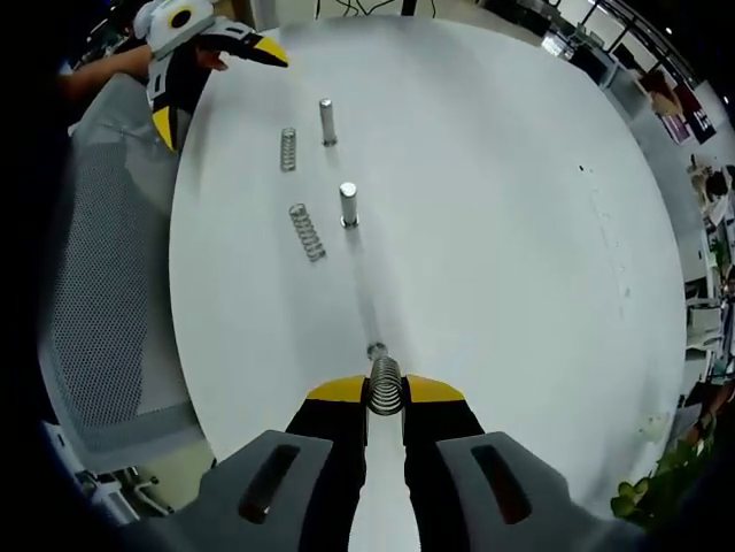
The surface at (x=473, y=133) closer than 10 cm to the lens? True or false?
false
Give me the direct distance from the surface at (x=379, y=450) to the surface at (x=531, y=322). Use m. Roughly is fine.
0.19 m
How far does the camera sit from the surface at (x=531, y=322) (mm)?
206 mm
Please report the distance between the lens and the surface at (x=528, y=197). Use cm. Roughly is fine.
24 cm
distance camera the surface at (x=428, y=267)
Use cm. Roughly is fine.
21 cm
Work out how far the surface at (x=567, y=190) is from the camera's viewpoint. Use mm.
249 mm
